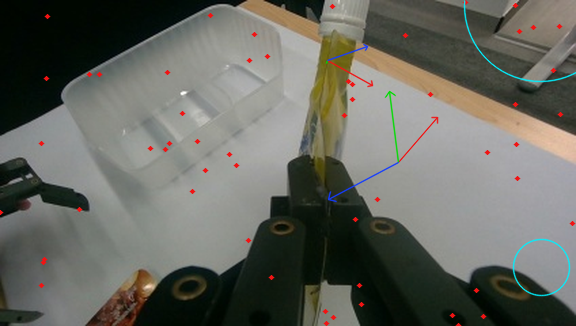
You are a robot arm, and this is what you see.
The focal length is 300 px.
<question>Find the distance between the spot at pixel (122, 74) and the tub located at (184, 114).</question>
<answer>8.9 centimeters.</answer>
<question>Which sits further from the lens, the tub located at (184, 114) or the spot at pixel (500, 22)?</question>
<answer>The spot at pixel (500, 22).</answer>
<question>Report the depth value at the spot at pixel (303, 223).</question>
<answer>8.0 centimeters.</answer>
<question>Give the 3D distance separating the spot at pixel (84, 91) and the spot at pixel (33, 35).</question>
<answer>93.8 centimeters.</answer>
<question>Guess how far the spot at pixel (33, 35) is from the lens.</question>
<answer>98.1 centimeters.</answer>
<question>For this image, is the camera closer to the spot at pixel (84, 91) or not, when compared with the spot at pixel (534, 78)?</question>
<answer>Yes.</answer>
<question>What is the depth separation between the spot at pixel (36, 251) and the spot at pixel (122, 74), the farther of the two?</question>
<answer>4.9 centimeters.</answer>
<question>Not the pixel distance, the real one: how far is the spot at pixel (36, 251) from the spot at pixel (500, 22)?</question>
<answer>185.0 centimeters.</answer>
